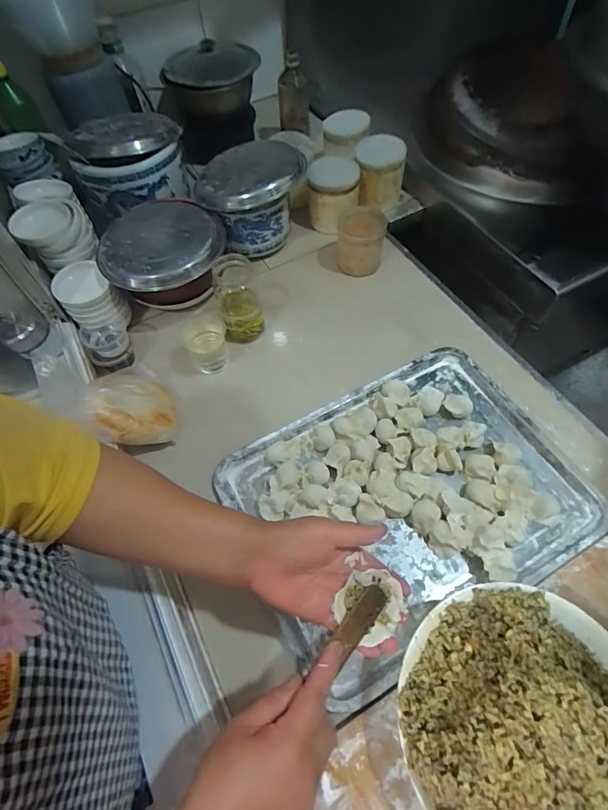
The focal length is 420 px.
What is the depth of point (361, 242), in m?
0.730
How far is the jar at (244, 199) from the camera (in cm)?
78.3
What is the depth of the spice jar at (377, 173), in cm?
86.2
